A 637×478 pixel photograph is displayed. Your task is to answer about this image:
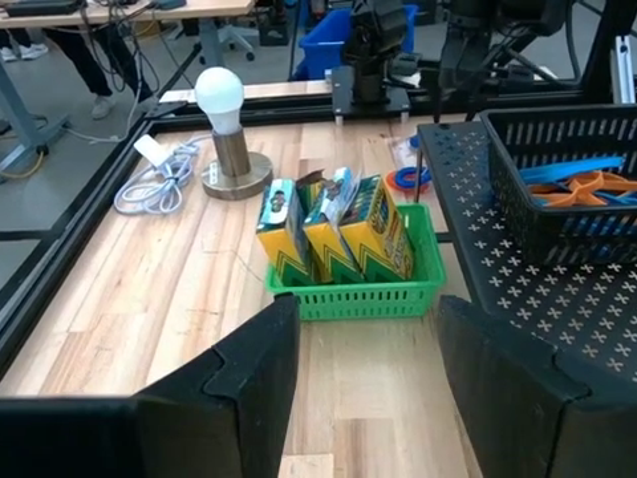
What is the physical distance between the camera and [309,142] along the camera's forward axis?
0.67 meters

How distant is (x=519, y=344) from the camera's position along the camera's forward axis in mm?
75

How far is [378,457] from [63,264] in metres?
0.40

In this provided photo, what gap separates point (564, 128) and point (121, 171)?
560 mm

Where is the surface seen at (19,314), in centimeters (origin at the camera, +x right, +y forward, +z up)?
(-29.3, 42.6, -7.4)

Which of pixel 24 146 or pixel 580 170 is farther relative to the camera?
pixel 24 146

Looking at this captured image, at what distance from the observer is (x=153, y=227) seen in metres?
0.54

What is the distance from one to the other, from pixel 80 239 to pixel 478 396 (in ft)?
1.77

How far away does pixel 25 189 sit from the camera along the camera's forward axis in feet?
7.44

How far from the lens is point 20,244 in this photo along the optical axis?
6.278ft

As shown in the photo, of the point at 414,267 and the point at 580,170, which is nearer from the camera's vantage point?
the point at 580,170

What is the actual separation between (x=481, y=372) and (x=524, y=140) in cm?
25.9

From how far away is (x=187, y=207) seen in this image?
0.56 m

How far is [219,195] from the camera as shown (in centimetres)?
56.7

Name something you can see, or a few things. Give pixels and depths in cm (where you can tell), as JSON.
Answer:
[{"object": "green bin", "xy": [356, 271], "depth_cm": 38.0}, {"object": "black bin", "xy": [623, 173]}]

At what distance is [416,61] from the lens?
0.58 m

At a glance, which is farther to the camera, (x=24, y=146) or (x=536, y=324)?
(x=24, y=146)

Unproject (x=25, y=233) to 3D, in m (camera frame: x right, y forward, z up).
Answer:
(-1.323, 1.972, 0.027)
